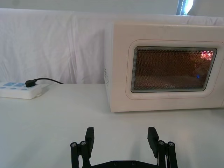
- Compared with the door near [122, 70], is the white power strip near [19, 89] closer to the camera?
- No.
- Could you figure out which of the spot at pixel [83, 139] and the spot at pixel [188, 63] is farther away?
- The spot at pixel [188, 63].
- How much distance separates the camera from the spot at pixel [10, 130]? A rough figure will do.
- About 33 cm.
- Of the spot at pixel [79, 128] and the spot at pixel [54, 102], which one is farther from the camera?
- The spot at pixel [54, 102].
- Could you estimate how far the spot at pixel [20, 106] is from the camera? A rough figure will do.
- About 43 cm.
- How far off is the white power strip near [19, 89] from the spot at pixel [188, 63]? A rough figure will do.
- About 55 cm.
